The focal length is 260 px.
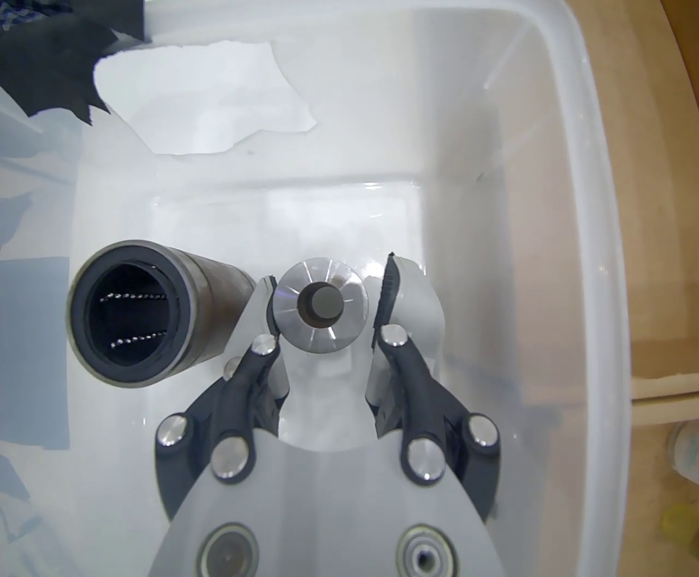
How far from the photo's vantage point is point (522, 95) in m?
0.070

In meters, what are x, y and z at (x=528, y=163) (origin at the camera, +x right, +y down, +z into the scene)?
(0.054, -0.033, 0.071)

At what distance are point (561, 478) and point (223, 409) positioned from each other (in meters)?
0.088

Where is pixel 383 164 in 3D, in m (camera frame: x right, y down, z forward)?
(0.025, -0.065, 0.146)

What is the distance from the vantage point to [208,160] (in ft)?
0.440

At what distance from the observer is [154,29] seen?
0.067 m

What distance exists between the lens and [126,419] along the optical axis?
0.155 m

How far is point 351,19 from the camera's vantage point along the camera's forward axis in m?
0.068

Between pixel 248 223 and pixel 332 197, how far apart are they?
54 mm

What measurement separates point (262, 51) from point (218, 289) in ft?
0.274

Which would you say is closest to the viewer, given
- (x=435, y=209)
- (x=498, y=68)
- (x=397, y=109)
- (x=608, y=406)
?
(x=608, y=406)

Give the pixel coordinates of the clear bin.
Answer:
[568, 218]

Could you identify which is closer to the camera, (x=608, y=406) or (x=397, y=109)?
(x=608, y=406)

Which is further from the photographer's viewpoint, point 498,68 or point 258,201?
point 258,201

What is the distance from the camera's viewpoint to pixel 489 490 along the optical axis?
57 mm

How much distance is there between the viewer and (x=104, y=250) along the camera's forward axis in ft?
0.302

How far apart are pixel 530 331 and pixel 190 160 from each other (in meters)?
0.165

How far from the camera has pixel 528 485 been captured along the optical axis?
0.231 feet
